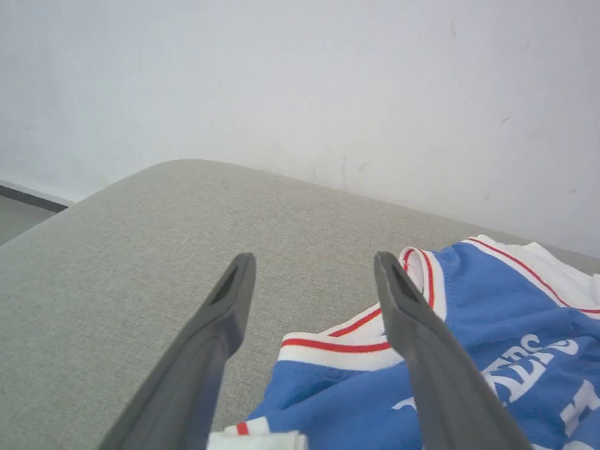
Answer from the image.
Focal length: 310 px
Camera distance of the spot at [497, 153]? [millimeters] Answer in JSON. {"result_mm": 481}
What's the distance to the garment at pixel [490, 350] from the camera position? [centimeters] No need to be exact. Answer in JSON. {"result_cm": 21}
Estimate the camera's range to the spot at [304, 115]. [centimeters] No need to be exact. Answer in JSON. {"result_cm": 57}
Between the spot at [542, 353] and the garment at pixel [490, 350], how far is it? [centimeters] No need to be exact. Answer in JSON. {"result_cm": 3}
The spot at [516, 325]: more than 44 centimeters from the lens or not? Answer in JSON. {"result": false}
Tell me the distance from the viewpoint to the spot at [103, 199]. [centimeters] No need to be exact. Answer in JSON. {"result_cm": 38}
